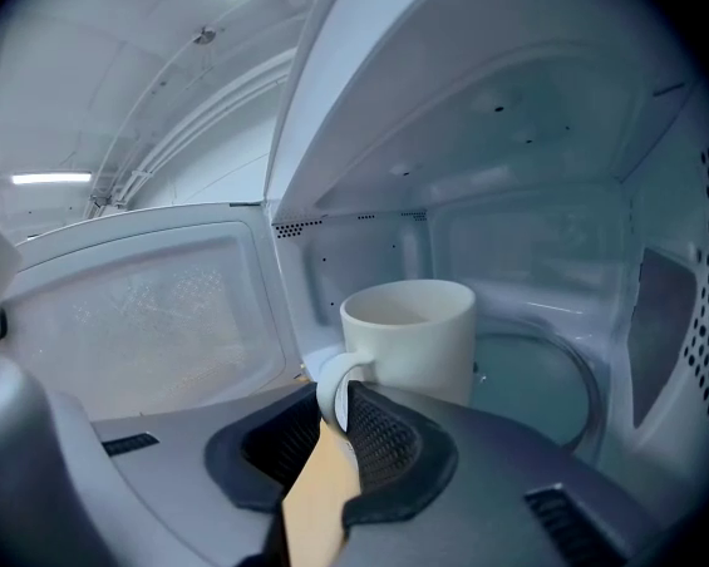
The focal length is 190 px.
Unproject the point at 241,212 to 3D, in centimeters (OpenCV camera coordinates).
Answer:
(-12.5, -8.1, 18.4)

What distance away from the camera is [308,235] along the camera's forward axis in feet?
0.77

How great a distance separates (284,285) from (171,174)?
141.60 inches

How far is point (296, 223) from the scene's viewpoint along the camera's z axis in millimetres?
221

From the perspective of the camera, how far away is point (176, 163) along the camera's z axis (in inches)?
72.54

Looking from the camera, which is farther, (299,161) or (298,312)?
(298,312)

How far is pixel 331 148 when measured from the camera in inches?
2.71

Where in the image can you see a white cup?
(412, 333)

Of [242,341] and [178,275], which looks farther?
[242,341]

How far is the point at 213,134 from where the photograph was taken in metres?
1.71

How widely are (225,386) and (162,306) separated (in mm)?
111

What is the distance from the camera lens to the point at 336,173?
3.93 inches

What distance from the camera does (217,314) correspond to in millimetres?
169

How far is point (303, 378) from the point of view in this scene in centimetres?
24.5

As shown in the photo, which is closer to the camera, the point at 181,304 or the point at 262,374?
the point at 181,304

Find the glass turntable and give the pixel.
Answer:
[551, 378]

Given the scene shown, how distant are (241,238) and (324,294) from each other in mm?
133

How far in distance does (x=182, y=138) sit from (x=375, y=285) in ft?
9.62

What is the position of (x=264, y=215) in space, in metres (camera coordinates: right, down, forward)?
(-0.106, -0.082, 0.203)
